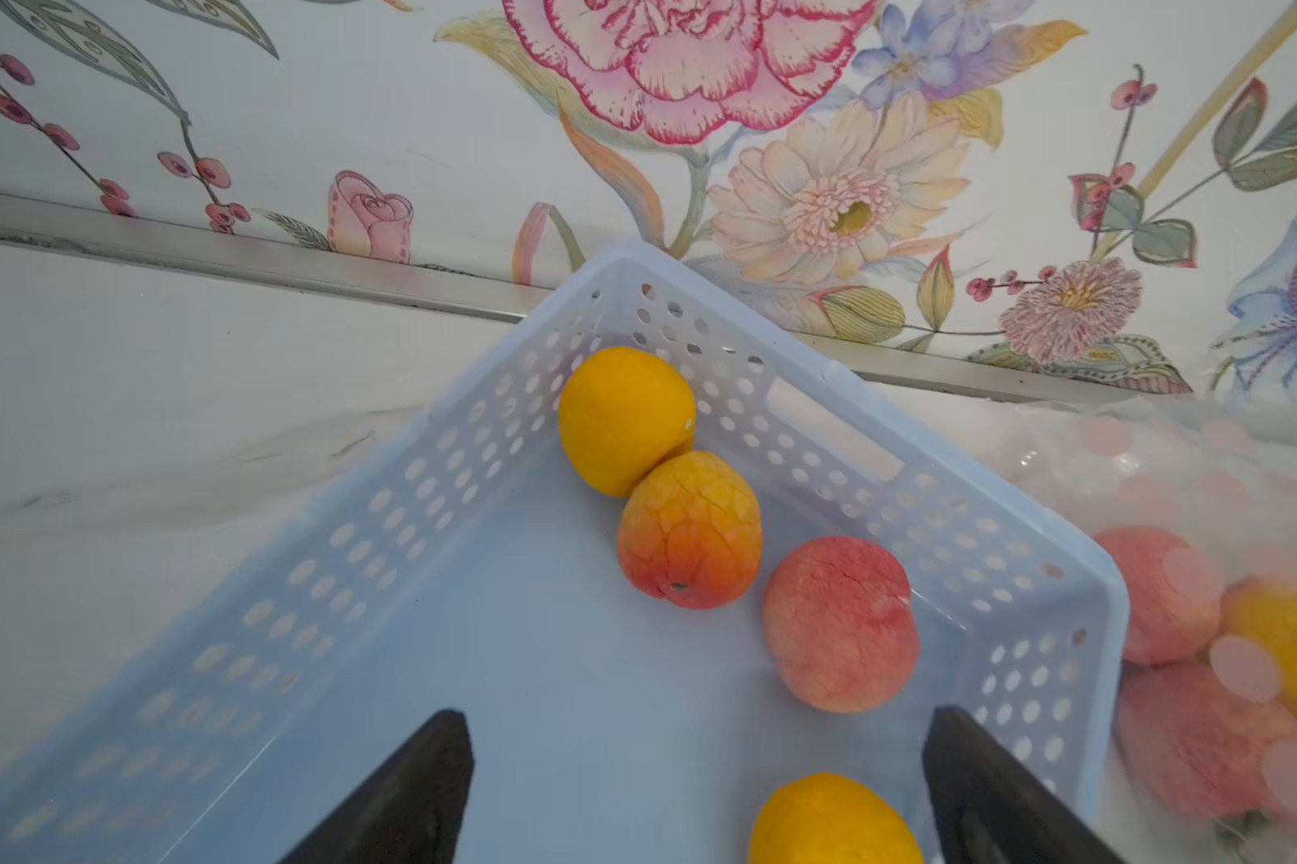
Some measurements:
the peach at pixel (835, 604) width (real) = 59 mm
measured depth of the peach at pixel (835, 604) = 213 mm
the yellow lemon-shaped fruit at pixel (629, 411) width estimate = 59 mm
